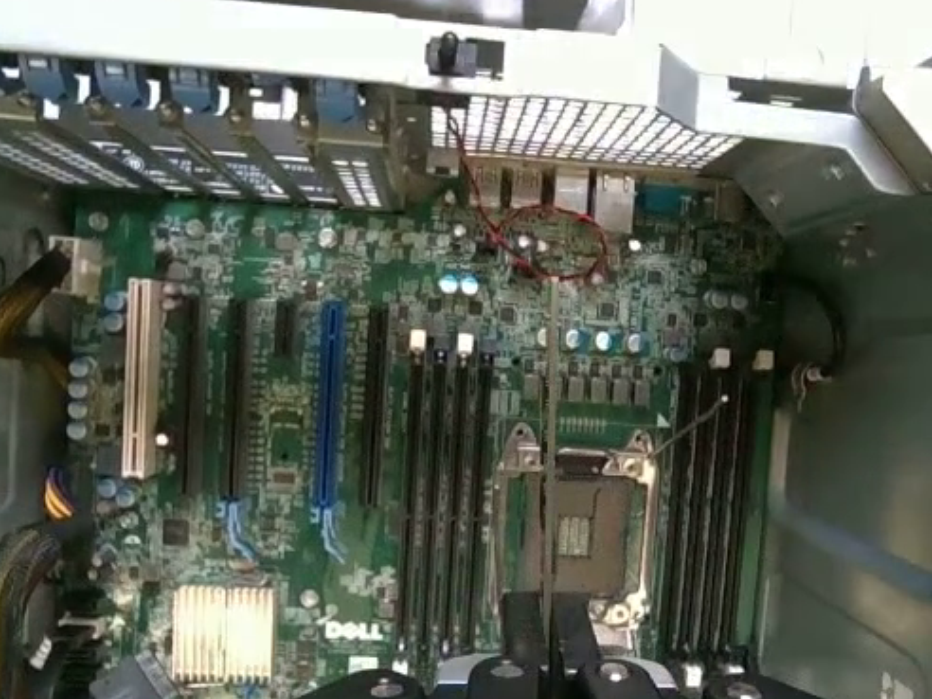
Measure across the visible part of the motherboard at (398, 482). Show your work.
Actual span ~ 31.1 cm
Opposite edges: (87, 489), (763, 474)
Apparent span = sqrt((763 - 87)**2 + (489 - 474)**2) = 676 px
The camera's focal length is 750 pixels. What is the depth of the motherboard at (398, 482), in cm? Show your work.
Distance from the camera = focal length * actual span / apparent span = 750 * 31.1 / 676 = 34.5 cm
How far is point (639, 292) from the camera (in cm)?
34.3
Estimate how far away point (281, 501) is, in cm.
33.8
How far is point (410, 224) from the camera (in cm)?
33.6
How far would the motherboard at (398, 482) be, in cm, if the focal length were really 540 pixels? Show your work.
Distance from the camera = focal length * actual span / apparent span = 540 * 31.1 / 676 = 24.8 cm
